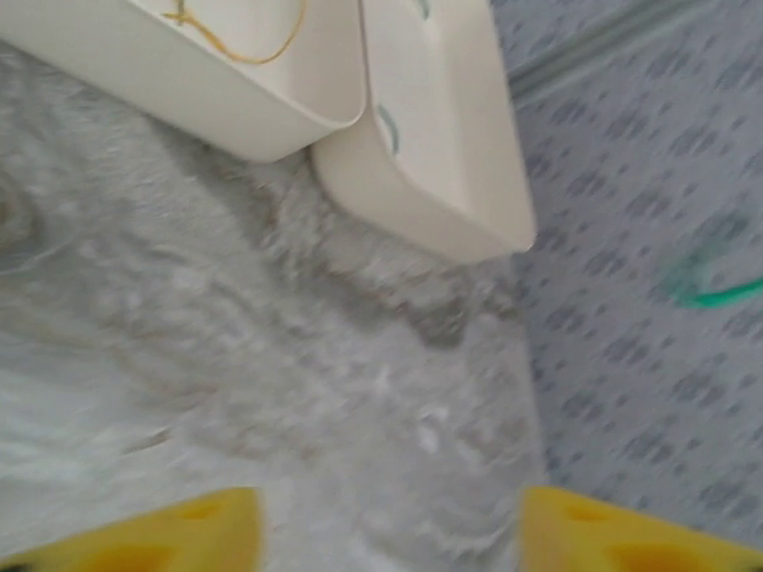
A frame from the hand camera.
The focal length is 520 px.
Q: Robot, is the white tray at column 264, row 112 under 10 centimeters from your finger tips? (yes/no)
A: No
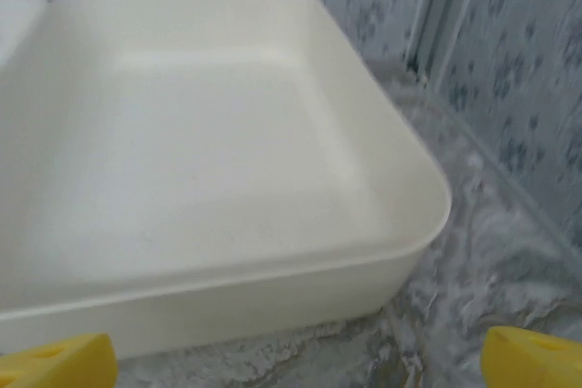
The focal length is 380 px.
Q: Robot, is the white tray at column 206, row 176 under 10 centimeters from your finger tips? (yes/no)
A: No
